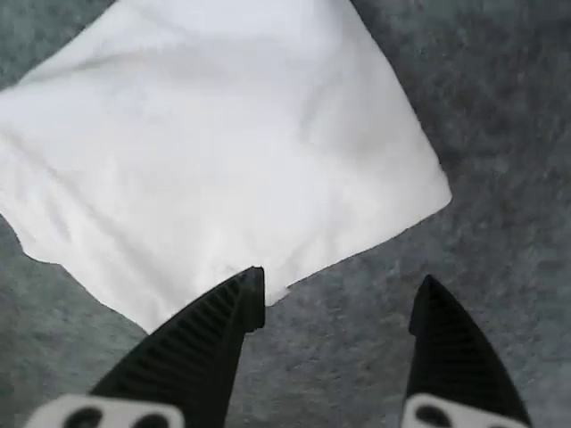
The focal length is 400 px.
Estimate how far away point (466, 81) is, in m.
0.178
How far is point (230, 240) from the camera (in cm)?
20.9
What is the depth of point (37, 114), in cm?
18.4
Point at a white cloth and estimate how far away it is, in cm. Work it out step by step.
Position in the image: (202, 140)
Edge pixels: (22, 245), (379, 51)
Span in the image = sqrt((379 - 22)^2 + (245 - 51)^2) = 406 px
True span ≈ 20.2 cm
Distance = focal length * true span / span in the image = 400 * 20.2 / 406 = 19.9 cm
